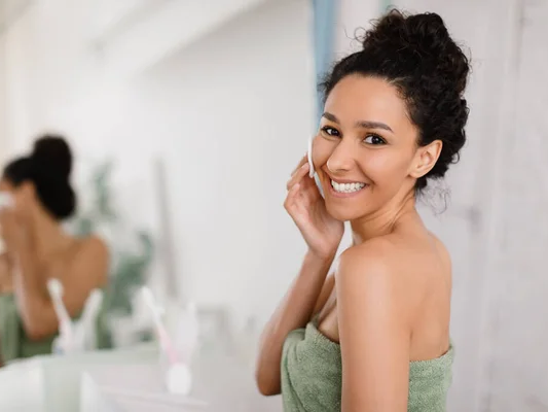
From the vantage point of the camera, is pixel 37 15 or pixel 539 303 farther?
pixel 37 15

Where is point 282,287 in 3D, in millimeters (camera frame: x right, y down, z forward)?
(19, 188, 1370)

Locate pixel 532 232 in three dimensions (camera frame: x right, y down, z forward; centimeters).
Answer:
(41, 4, 94)

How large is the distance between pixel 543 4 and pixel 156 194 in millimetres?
1306

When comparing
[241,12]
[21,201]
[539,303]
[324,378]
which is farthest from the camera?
[21,201]

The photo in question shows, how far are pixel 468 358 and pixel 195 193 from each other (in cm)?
94

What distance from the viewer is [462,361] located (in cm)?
107

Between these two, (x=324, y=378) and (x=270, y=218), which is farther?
(x=270, y=218)

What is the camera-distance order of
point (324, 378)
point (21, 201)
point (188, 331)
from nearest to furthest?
1. point (324, 378)
2. point (188, 331)
3. point (21, 201)

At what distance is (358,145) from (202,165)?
1089mm

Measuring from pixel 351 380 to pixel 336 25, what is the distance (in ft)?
2.27

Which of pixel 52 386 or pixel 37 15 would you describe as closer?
pixel 52 386

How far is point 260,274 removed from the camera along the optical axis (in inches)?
58.2

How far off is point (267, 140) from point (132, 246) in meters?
0.84

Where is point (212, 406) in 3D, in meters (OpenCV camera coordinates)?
(-0.11, 0.34, 1.02)

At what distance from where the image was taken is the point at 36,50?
208 cm

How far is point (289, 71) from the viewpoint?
1.30m

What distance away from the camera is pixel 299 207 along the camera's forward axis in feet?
2.52

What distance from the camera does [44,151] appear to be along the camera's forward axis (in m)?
1.78

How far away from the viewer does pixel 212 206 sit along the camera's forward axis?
167 centimetres

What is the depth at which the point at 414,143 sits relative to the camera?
652 mm

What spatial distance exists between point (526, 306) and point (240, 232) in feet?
2.54

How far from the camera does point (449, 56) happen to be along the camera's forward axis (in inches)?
25.7
